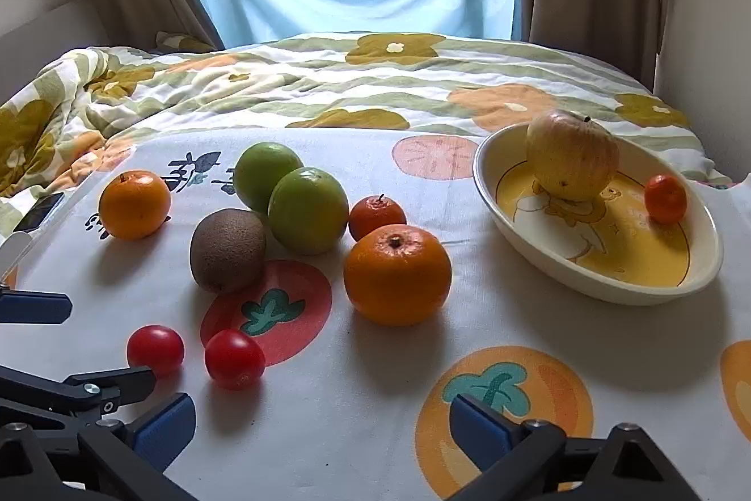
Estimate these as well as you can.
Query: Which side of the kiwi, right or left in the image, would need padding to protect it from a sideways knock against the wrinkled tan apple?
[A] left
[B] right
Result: [B] right
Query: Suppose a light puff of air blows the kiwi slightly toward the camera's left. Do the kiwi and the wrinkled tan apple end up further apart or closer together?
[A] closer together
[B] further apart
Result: [B] further apart
